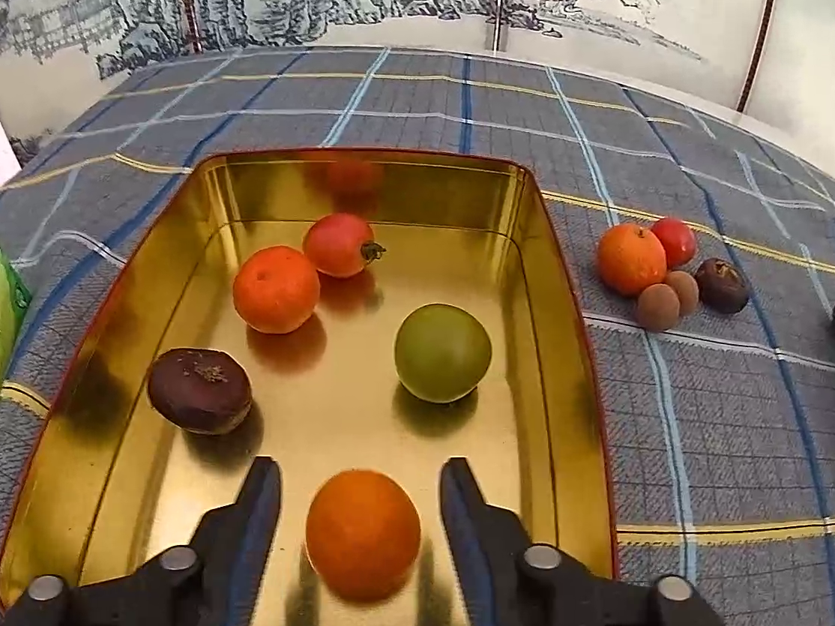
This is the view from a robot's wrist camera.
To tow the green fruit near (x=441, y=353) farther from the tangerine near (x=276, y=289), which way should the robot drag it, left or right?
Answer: right
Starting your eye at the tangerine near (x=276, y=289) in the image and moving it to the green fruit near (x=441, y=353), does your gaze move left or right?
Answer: right
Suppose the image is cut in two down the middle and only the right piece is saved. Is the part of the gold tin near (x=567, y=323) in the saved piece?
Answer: yes
